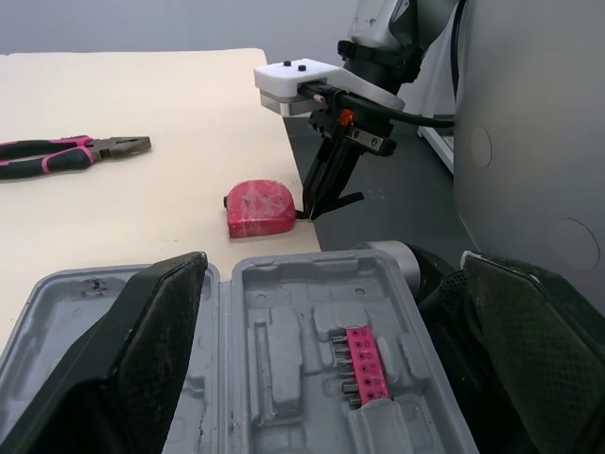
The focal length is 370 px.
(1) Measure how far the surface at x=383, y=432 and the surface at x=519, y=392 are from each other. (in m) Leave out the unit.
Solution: 0.136
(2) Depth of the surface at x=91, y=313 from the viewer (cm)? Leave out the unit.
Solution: 24.2
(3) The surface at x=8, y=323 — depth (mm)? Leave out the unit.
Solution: 234
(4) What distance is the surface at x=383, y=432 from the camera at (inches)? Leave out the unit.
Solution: 7.5
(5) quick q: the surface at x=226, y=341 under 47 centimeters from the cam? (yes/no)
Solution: Yes.
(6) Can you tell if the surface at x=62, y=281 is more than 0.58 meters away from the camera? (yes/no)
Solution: No.
